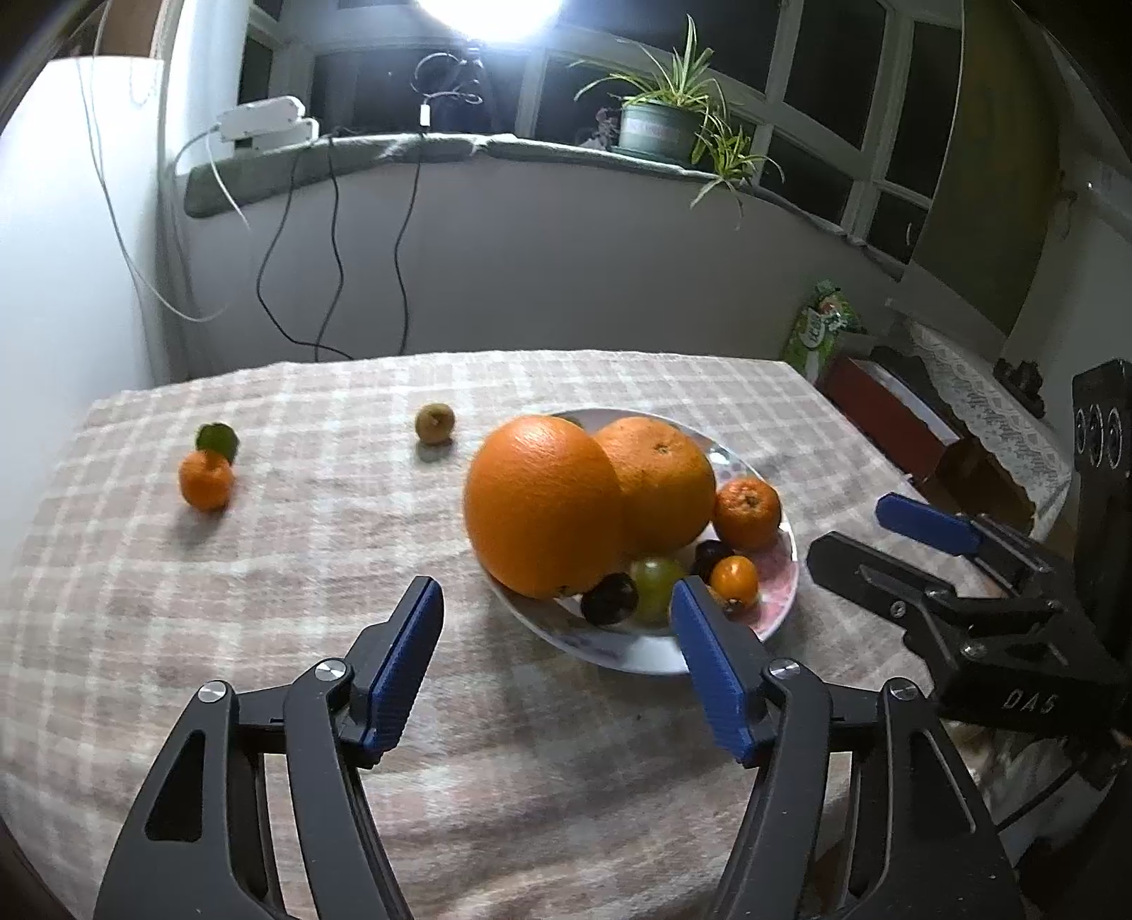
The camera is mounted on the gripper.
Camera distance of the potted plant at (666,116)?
51.5 centimeters.
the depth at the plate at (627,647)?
The camera is 16.7 centimeters from the plate at (627,647).
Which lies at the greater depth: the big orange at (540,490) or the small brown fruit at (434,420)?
The small brown fruit lies farther out.
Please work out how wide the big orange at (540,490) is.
roughly 5.9 centimeters
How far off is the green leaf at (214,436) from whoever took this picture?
20.5 centimeters.
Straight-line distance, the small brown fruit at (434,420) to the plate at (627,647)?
Somewhere around 18.2 centimeters.
